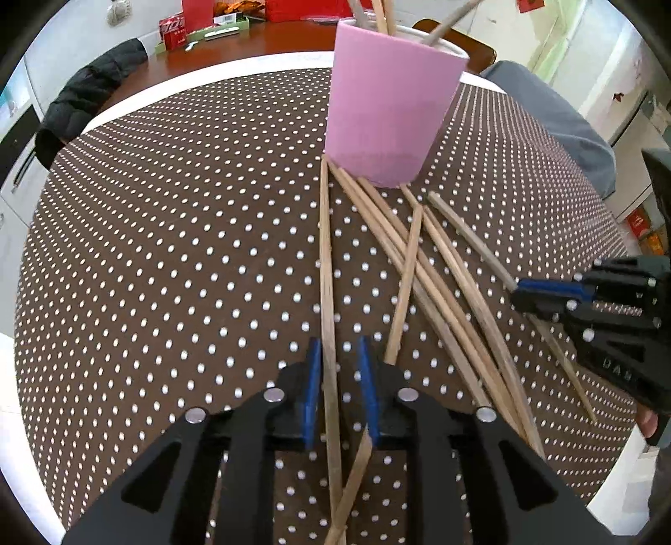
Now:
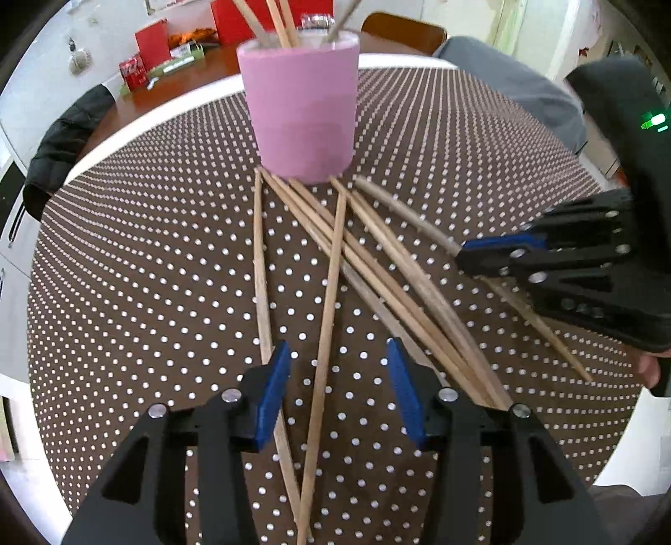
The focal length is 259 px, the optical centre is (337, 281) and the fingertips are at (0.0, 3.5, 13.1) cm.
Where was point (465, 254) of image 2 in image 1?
[522, 293]
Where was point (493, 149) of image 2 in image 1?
[542, 187]
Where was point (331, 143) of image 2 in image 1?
[413, 149]
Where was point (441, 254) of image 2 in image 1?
[498, 287]
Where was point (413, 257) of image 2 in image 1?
[477, 287]
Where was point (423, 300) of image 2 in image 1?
[483, 332]
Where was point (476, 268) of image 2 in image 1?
[530, 308]
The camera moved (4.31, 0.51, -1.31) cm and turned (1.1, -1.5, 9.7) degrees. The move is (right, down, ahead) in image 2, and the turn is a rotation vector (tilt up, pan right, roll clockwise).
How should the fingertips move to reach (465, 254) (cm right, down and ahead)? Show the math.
Match in image 1: (522, 293)
Lens distortion: too large to triangulate
Estimated depth ≈ 14.7 cm
Right of the camera ≈ 8.0 cm
Down from the camera ≈ -1.7 cm
Offset = (right, down, depth) - fingertips = (8.0, -1.7, 14.7) - (0.0, 3.5, 13.1) = (8.0, -5.2, 1.6) cm
Between the fingers? no
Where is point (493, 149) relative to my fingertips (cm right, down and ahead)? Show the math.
Match in image 1: (542, 187)
Lens distortion: too large to triangulate
Estimated depth ≈ 22.1 cm
Right of the camera ≈ 17.4 cm
Down from the camera ≈ -14.7 cm
Offset = (right, down, depth) - fingertips = (17.4, -14.7, 22.1) - (0.0, 3.5, 13.1) = (17.4, -18.2, 9.0) cm
Between the fingers? no
